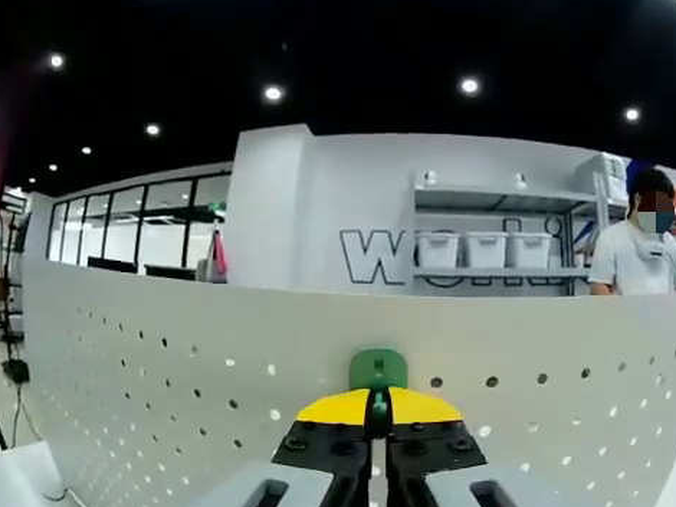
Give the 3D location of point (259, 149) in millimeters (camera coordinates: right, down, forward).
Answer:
(-763, -976, 2706)

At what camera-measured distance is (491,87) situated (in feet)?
7.296

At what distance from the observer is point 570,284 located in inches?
81.27

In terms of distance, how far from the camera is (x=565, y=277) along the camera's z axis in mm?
2104

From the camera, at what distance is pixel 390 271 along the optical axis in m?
2.536

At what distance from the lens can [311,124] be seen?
2884 mm

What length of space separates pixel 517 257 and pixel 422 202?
807mm

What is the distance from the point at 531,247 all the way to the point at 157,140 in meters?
4.472

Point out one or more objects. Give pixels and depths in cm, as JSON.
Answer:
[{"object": "small green hook", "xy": [378, 369], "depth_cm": 11.6}]

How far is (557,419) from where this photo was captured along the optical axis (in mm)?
104

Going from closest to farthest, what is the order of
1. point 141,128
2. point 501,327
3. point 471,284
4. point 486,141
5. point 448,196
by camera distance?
point 501,327, point 448,196, point 471,284, point 486,141, point 141,128

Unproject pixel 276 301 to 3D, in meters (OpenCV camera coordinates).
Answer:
(-0.030, 0.023, 0.144)

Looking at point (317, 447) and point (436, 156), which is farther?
point (436, 156)

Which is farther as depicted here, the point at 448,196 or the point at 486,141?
the point at 486,141

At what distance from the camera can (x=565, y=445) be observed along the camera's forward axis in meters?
0.099

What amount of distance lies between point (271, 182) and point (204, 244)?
57.71 inches

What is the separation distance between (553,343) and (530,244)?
6.645ft

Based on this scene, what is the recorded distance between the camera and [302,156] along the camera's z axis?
8.712 ft
